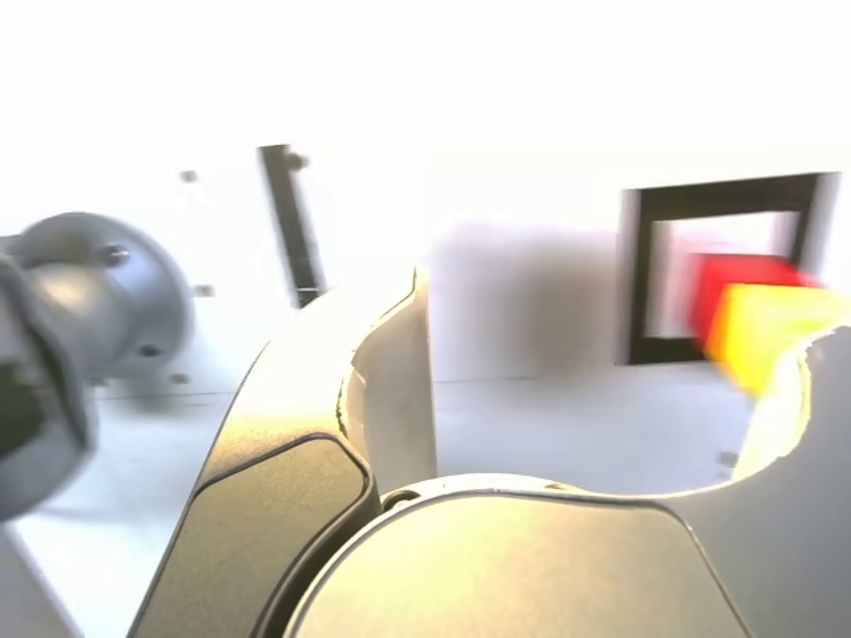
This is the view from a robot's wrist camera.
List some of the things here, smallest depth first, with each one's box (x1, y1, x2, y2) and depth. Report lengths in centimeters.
1. yellow block: [705, 284, 851, 396]; 22.5 cm
2. black square frame: [626, 173, 830, 366]; 26.2 cm
3. red block: [689, 254, 815, 347]; 26.3 cm
4. black strip: [259, 145, 320, 308]; 28.8 cm

